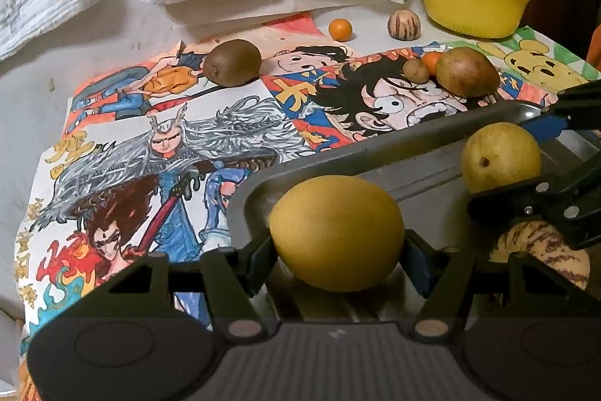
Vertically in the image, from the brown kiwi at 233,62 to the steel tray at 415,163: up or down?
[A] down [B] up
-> [A]
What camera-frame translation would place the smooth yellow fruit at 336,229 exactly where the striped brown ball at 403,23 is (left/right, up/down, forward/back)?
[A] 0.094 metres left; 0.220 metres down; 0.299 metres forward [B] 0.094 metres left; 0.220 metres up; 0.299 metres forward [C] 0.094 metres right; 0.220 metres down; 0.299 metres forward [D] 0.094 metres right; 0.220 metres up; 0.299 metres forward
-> [D]
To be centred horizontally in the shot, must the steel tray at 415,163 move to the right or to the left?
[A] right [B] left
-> [B]
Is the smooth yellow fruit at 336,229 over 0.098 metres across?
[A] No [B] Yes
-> [A]
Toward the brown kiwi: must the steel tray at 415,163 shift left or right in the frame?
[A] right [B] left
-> [B]
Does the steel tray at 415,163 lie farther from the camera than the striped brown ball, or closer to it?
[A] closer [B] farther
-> [A]
